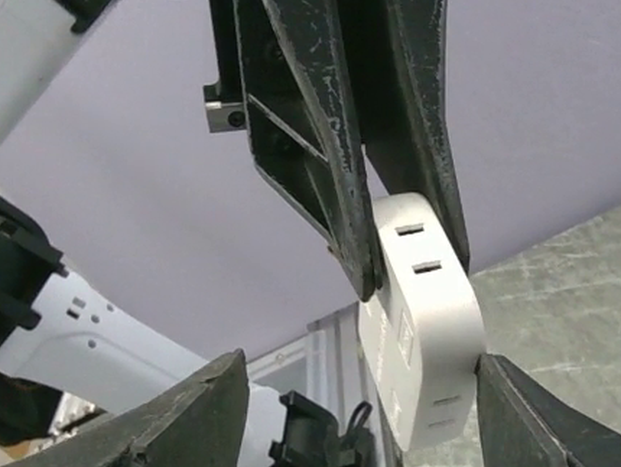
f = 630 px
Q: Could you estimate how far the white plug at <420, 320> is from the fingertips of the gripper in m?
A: 0.019 m
